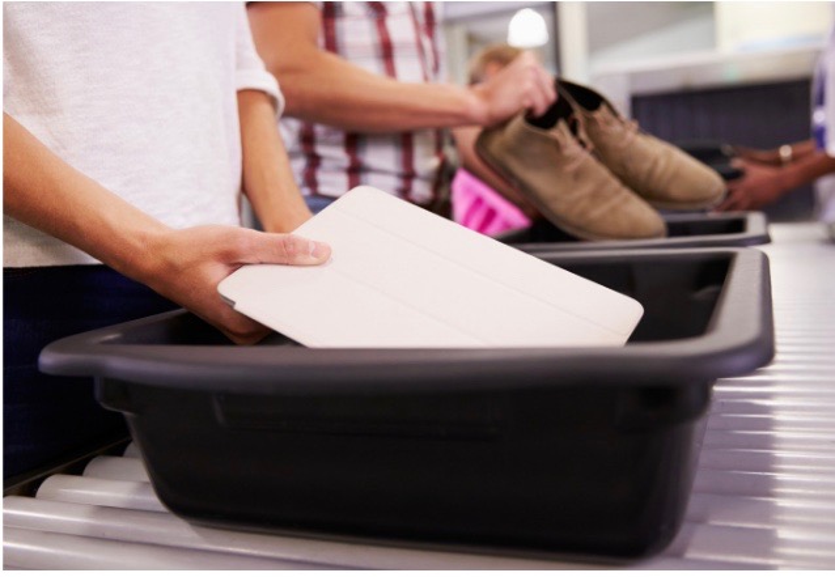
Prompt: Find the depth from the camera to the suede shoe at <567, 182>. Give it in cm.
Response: About 150.2 cm.

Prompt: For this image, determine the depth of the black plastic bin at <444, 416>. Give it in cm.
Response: About 71.0 cm.

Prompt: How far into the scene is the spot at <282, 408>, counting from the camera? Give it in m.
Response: About 0.733 m.

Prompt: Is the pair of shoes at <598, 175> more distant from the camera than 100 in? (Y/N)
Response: N.

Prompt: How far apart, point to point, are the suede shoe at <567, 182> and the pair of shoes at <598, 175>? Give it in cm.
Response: About 4.2 cm.

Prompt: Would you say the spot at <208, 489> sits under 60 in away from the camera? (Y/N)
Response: Y.

